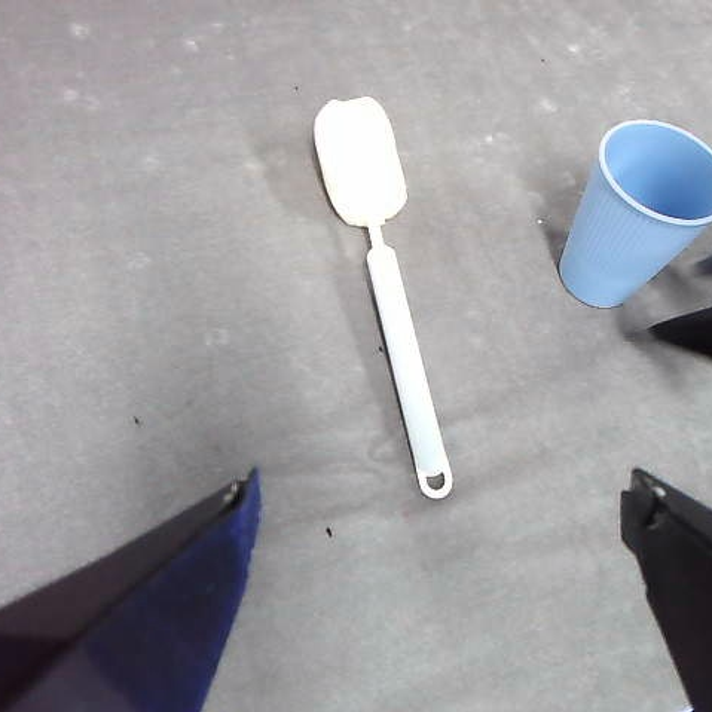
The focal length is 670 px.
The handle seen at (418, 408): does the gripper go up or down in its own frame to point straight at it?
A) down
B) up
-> A
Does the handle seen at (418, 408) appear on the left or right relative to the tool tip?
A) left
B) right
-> A
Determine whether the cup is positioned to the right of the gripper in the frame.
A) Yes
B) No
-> A
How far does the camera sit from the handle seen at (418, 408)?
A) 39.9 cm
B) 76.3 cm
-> A
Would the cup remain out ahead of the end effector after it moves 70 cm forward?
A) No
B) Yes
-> A
